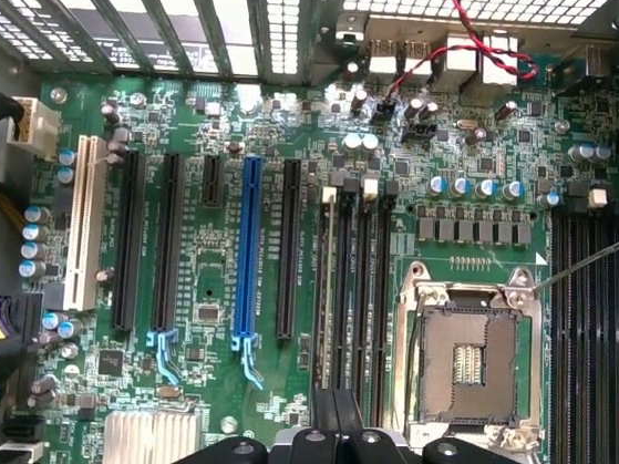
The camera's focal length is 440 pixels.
Pixel (339, 185) is at a depth of 0.225 meters.
Measured in 3D, the distance from pixel (323, 316) to pixel (8, 266) is 0.160 meters.
Along the camera's viewing axis, pixel (8, 266) is 0.214 meters out.
The range from the camera to pixel (542, 236) is 0.234 meters.
